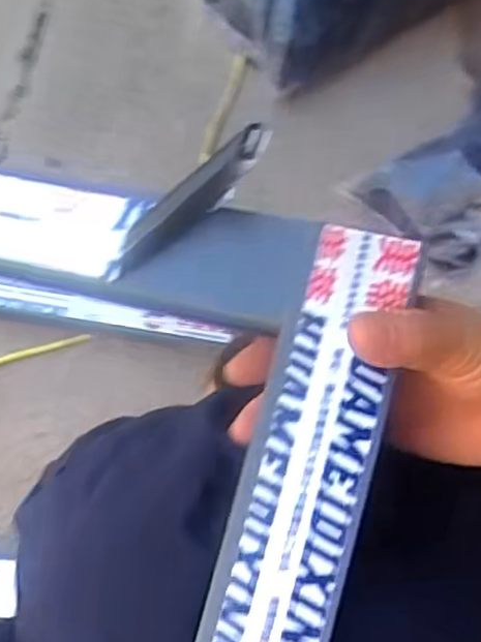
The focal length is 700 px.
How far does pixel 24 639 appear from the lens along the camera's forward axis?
0.310 metres

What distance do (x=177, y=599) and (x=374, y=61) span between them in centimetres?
90.6

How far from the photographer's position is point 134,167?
96.3 centimetres

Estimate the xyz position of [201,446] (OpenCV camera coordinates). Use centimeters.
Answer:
(-1.7, 5.5, 30.3)

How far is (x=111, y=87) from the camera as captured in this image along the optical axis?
0.972 metres

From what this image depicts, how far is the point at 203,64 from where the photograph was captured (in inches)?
40.60

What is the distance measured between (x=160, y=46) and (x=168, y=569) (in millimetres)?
892

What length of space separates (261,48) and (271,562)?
83.3 centimetres

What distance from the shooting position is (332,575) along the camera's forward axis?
10.67 inches

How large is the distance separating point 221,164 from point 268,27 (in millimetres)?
719

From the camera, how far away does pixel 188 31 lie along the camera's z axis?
1.047 m

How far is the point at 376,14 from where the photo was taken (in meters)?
1.003

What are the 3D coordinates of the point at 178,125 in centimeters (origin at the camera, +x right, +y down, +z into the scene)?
(-8.9, -27.1, 99.5)

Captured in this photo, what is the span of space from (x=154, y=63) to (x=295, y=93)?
210 millimetres

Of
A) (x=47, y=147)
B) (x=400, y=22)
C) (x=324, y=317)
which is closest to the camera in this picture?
(x=324, y=317)

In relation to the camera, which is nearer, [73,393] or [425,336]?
[425,336]

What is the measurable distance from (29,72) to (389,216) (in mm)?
536

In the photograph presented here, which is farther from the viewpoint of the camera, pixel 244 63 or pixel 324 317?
pixel 244 63

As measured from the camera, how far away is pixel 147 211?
0.313 m

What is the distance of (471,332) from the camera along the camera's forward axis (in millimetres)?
293

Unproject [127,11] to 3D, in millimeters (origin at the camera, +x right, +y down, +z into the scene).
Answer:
(-164, -441, 1026)

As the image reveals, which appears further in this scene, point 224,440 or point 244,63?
point 244,63

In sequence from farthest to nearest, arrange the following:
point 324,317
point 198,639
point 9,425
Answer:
point 9,425 → point 324,317 → point 198,639
